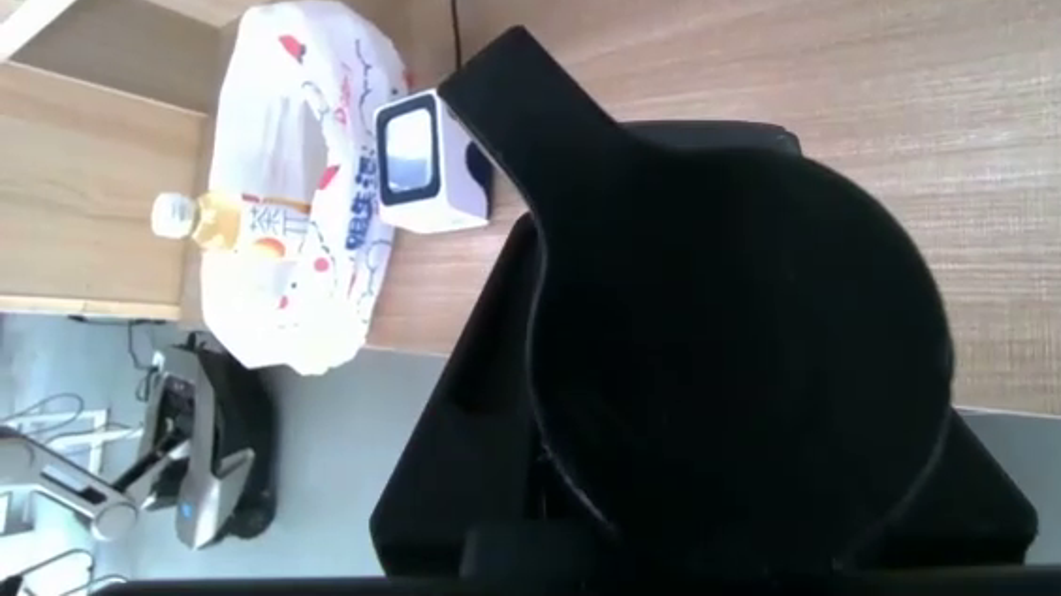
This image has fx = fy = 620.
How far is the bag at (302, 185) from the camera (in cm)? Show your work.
Physical span ~ 35.3 cm
Endpoints: (285, 364), (321, 1)
Span in pixels = sqrt((321 - 285)**2 + (364 - 1)**2) = 365 px
Depth = focal length * physical span / span in pixels = 620 * 35.3 / 365 = 60.0 cm
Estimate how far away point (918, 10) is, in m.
0.370
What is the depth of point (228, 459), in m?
1.842
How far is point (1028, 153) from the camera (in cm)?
32.3
